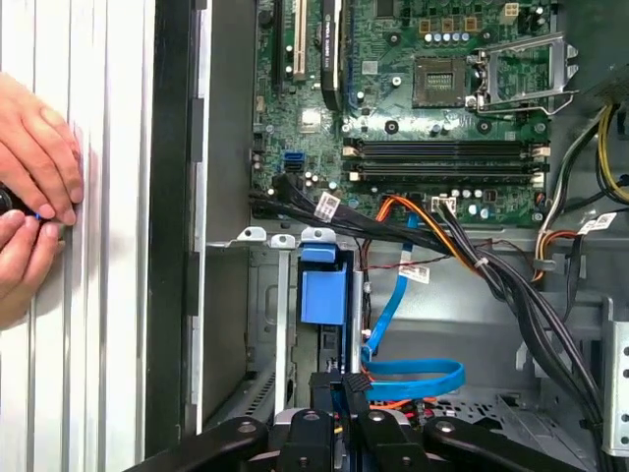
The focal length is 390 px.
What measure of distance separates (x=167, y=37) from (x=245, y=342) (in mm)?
245

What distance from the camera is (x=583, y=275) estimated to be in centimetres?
25.8

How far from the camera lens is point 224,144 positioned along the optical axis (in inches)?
10.45

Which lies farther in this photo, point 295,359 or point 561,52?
point 561,52

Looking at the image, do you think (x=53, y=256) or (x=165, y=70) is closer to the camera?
(x=165, y=70)

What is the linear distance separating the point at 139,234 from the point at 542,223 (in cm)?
36.3

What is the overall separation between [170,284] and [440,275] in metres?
0.238

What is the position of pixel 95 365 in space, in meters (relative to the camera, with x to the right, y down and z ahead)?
(-0.216, 0.125, 0.387)

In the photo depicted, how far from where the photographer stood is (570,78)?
287mm

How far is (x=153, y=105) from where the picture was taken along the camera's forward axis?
190 mm

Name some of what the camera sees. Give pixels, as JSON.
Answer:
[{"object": "blue flat cable", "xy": [417, 389]}]

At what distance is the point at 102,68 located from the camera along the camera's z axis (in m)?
0.386

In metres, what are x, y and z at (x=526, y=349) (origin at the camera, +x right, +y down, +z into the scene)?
(0.153, 0.078, 0.276)

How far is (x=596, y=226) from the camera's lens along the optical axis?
243mm

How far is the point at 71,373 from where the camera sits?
15.38 inches

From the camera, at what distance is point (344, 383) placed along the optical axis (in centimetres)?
15.5

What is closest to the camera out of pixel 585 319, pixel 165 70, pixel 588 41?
pixel 165 70

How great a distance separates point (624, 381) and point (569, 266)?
9.7cm
